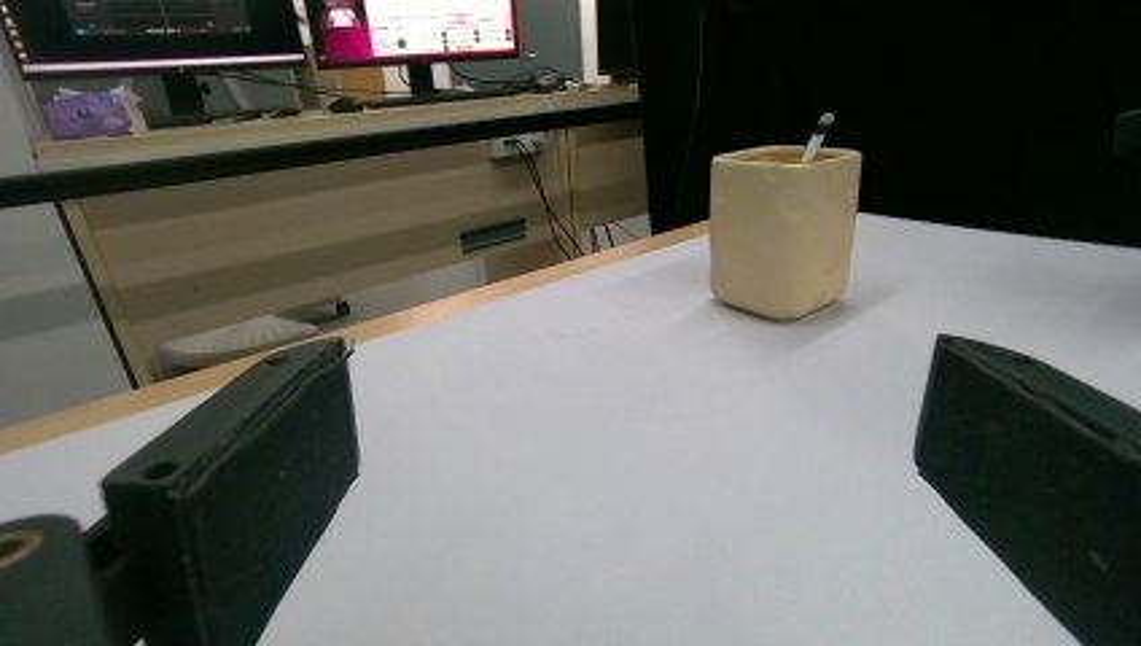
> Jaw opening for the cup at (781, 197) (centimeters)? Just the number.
9.7
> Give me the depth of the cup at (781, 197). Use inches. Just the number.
14.7
